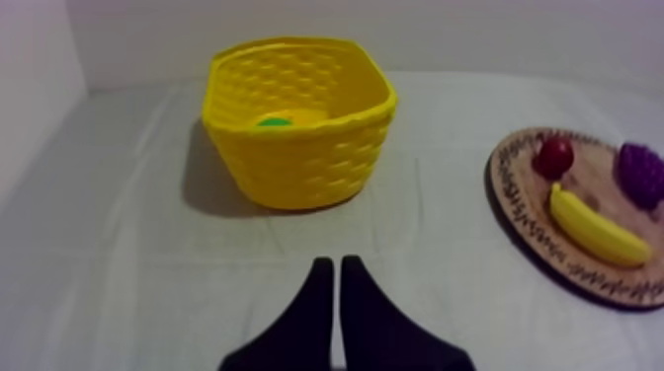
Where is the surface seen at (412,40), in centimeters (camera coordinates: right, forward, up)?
(14.9, 65.7, 27.3)

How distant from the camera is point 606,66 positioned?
0.697 metres

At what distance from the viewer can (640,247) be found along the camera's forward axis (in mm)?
317

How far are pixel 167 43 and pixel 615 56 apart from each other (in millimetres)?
974

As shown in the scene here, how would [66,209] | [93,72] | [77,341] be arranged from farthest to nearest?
1. [93,72]
2. [66,209]
3. [77,341]

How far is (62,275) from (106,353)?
0.119 m

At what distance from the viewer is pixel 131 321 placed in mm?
292

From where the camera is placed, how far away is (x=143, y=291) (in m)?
0.319

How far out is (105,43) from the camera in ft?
1.945

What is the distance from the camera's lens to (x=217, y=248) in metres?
0.366

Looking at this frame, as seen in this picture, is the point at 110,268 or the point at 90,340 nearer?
the point at 90,340

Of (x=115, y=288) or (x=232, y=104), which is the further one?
(x=232, y=104)

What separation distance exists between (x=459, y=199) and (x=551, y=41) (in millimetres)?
508

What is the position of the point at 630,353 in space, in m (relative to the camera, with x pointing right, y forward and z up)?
(0.284, 0.254, -0.157)

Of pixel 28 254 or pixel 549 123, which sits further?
pixel 549 123

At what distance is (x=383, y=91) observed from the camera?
38.9cm

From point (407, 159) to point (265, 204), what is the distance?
0.198m

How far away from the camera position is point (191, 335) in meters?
0.288

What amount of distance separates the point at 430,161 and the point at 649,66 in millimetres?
779

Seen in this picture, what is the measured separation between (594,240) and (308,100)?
0.419m

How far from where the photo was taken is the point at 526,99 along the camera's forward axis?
62.8cm

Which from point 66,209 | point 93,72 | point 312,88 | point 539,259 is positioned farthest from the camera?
point 93,72

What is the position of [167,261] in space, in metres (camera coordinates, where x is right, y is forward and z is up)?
(-0.163, 0.350, -0.073)
